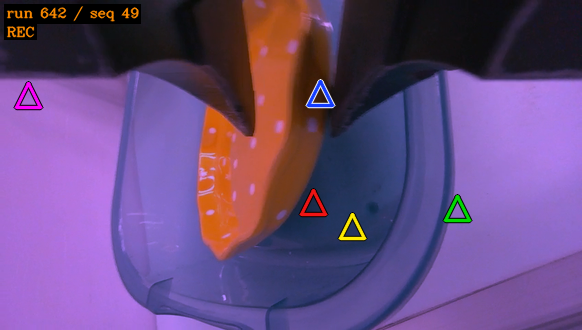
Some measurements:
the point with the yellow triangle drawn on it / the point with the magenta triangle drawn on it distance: 16.6 inches.
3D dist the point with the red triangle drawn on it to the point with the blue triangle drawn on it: 4.1 inches.
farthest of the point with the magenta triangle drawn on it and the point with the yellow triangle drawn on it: The point with the magenta triangle drawn on it.
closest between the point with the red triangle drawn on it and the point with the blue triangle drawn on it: The point with the blue triangle drawn on it.
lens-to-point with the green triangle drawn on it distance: 6.5 inches.
